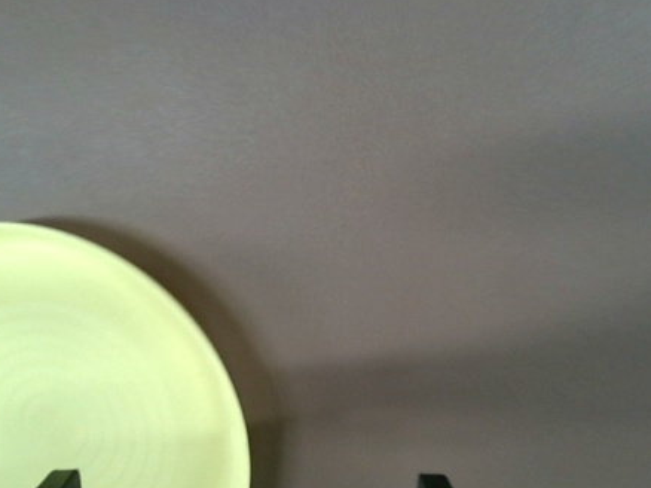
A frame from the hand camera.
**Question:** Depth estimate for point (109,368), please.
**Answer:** 8.9 inches

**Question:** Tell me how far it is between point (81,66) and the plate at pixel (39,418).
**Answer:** 5.7 inches

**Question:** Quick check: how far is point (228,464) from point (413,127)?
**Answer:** 5.8 inches

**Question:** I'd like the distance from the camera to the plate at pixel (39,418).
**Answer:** 9.2 inches

